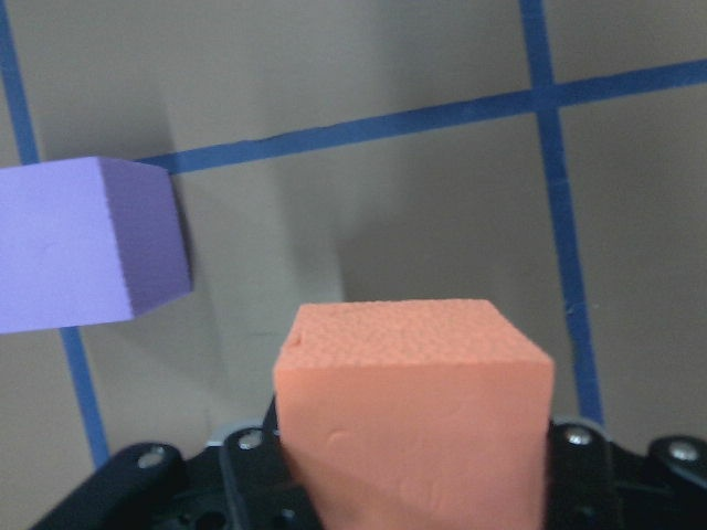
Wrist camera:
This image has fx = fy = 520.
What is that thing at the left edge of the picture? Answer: A purple block
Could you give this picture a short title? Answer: Two Blocks Over a Taped Grid
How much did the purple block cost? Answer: I can't tell its price from the photo.
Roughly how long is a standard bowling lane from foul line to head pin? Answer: About 18 metres (60 feet)
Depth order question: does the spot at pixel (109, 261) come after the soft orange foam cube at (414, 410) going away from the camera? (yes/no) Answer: yes
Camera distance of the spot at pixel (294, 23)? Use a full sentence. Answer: The range from the camera to the spot at pixel (294, 23) is 230mm.
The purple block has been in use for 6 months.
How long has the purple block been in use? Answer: 6 months
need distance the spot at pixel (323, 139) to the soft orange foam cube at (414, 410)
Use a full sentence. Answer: The spot at pixel (323, 139) and the soft orange foam cube at (414, 410) sit about 158mm from each other.
